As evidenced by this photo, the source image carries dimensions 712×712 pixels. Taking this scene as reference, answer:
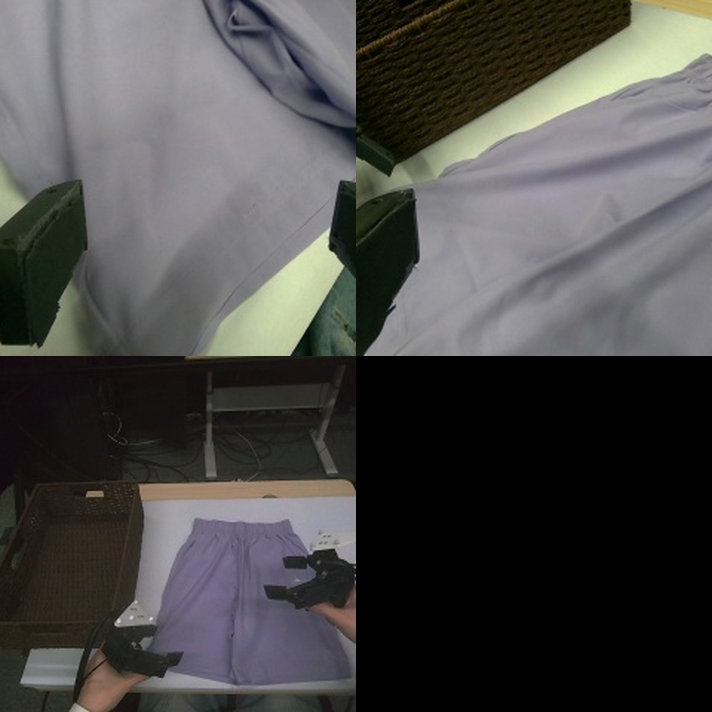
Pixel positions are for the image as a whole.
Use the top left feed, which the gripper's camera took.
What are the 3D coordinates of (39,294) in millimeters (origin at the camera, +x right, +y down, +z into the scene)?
(-29, 24, 67)

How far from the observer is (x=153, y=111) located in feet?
0.569

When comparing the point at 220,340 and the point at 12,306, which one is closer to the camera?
the point at 12,306

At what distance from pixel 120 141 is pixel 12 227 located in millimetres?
98

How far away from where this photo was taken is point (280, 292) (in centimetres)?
14.5

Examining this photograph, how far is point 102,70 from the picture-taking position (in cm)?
17.8

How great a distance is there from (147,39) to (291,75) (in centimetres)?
9.0

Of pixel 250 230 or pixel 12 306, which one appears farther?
pixel 250 230

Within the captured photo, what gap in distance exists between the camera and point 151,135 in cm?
16.6

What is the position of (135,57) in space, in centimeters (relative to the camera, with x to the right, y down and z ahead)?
(-2.5, -7.1, 18.8)

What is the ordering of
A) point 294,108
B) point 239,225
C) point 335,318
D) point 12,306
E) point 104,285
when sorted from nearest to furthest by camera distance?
point 12,306 < point 104,285 < point 239,225 < point 294,108 < point 335,318

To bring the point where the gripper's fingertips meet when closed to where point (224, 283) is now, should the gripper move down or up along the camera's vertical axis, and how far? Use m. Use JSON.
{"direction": "down", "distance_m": 0.040}

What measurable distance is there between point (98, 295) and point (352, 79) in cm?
17.3

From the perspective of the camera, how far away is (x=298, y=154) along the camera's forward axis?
184 millimetres

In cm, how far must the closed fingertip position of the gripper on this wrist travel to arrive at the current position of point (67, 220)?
5.0

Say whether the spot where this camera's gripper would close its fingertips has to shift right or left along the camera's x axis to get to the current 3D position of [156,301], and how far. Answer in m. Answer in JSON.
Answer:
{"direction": "left", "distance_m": 0.020}

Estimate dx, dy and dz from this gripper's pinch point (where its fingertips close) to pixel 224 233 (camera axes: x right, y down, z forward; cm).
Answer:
(1.1, 2.0, 3.9)

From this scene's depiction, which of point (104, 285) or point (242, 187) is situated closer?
point (104, 285)

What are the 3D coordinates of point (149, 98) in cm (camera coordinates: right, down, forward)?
(-1.6, -4.4, 17.7)

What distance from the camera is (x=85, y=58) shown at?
7.03 inches

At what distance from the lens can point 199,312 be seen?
0.133 metres

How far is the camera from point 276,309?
0.464ft

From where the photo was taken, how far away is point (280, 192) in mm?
170

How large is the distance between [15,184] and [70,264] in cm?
7.2

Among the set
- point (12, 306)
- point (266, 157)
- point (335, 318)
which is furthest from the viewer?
point (335, 318)

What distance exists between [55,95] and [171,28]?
0.295 feet

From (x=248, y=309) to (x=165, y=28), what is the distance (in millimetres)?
171
